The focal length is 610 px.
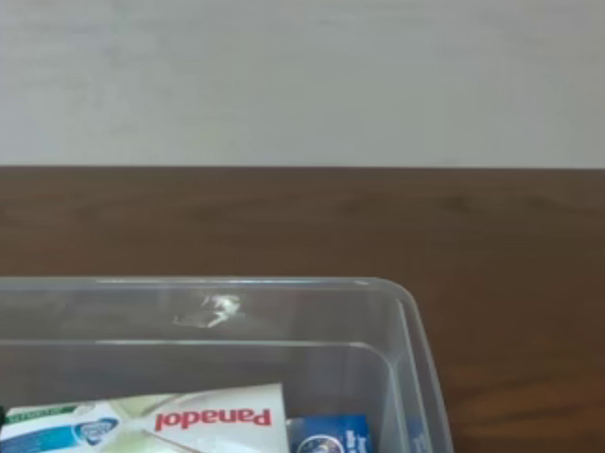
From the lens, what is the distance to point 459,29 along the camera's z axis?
0.543 meters

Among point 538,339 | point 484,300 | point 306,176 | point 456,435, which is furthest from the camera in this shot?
point 306,176

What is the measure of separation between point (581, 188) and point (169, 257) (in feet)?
1.232

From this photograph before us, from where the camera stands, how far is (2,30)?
578mm

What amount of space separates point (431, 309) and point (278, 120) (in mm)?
270

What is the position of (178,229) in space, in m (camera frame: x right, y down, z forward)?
(-0.104, 0.003, 0.512)

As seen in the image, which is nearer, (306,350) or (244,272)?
(306,350)

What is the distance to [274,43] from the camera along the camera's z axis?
1.843 feet

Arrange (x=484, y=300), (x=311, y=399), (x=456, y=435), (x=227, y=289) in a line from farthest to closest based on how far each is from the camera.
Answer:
(x=484, y=300) > (x=456, y=435) > (x=311, y=399) > (x=227, y=289)

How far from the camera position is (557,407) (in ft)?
1.079

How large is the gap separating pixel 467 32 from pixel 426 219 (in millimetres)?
173

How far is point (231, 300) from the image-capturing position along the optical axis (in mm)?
271

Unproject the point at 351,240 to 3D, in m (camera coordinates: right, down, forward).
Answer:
(0.039, 0.012, 0.490)

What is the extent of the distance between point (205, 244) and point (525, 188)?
0.298m

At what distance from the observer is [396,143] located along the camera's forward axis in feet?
1.958

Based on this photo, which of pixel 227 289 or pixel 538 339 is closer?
pixel 227 289

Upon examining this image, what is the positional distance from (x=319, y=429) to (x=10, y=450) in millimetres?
130

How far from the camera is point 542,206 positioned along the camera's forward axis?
1.748 ft

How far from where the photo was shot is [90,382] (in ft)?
0.970

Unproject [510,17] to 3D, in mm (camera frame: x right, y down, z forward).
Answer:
(181, -182, 535)

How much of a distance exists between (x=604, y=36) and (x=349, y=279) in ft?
1.343

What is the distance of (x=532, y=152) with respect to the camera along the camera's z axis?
1.935 ft

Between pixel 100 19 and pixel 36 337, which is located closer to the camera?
pixel 36 337
